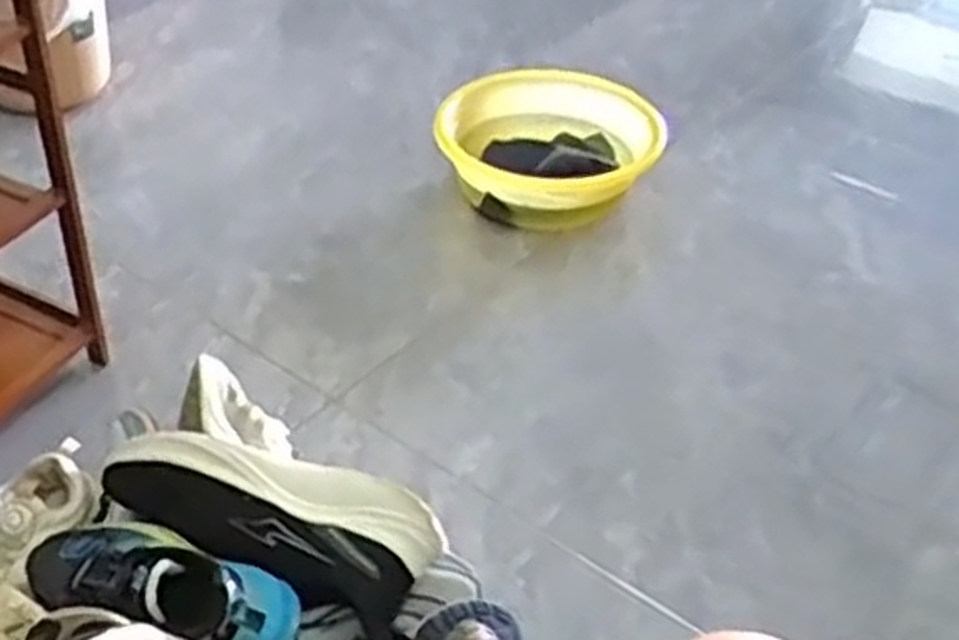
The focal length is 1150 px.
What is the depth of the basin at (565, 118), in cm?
155.5
